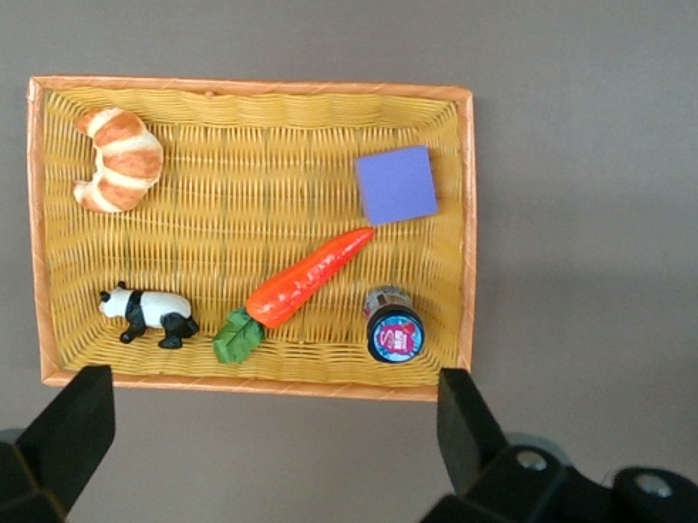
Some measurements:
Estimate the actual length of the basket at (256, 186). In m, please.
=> 0.397m.
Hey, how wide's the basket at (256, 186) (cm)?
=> 28.0cm.
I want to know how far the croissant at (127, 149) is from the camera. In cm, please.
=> 50.0cm.
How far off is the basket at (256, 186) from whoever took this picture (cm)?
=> 54.9cm.
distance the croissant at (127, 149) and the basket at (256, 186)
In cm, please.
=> 12.7cm.
